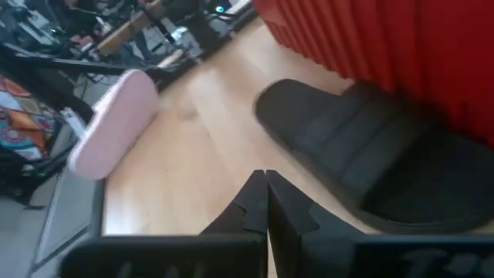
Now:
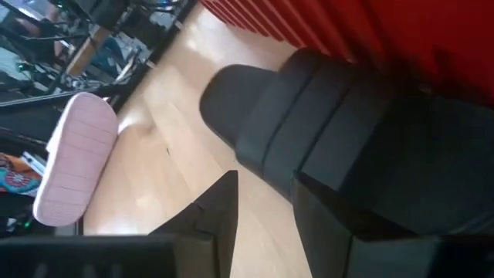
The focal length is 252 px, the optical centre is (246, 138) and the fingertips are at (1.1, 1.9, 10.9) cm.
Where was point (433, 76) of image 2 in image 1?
[452, 120]
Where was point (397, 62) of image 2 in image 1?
[425, 105]
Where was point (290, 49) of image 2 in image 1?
[337, 79]
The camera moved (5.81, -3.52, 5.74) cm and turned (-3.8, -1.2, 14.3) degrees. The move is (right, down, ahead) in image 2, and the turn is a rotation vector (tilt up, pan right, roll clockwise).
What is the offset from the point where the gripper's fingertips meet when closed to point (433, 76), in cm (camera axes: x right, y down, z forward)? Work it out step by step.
Same point in image 1: (452, 120)
Lens distortion: small
With the camera's turn undone = (452, 120) rotated by (3.8, 1.2, -14.3) degrees = (451, 50)
Parallax in y = 50 - 76 = -26 px
Pixels from centre = 50 - 138 = -88 px
Depth = (focal length * move down - pixels from centre * move ahead) / parallax = (252 * (-3.52) - (-88) * 5.74) / (-26) = (-887.04 - (-505.12)) / (-26) = -381.92 / (-26) = 14.7 cm
Right of the camera = (x - centre x) * depth / focal length = (433 - 246) * 14.7 / 252 = 10.9 cm
Down from the camera = (y - centre y) * depth / focal length = (76 - 138) * 14.7 / 252 = -3.6 cm
Offset = (right, down, depth) - fingertips = (10.9, -3.6, 14.7) - (1.1, 1.9, 10.9) = (9.8, -5.5, 3.8) cm
Would closing now pinch that exact spot? no
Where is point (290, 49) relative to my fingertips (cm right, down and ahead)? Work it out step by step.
Same point in image 1: (337, 79)
Lens distortion: small
With the camera's turn undone = (337, 79) rotated by (3.8, 1.2, -14.3) degrees = (325, 39)
Parallax in x = 325 - 290 = 35 px
Pixels from centre = 325 - 246 = 79 px
Depth = (focal length * move right - pixels from centre * move ahead) / parallax = (252 * 5.81 - 79 * 5.74) / 35 = (1464.12 - 453.46) / 35 = 1010.66 / 35 = 28.9 cm
Right of the camera = (x - centre x) * depth / focal length = (290 - 246) * 28.9 / 252 = 5.0 cm
Down from the camera = (y - centre y) * depth / focal length = (49 - 138) * 28.9 / 252 = -10.2 cm
Offset = (right, down, depth) - fingertips = (5.0, -10.2, 28.9) - (1.1, 1.9, 10.9) = (3.9, -12.1, 18.0) cm
Would closing now pinch that exact spot? no
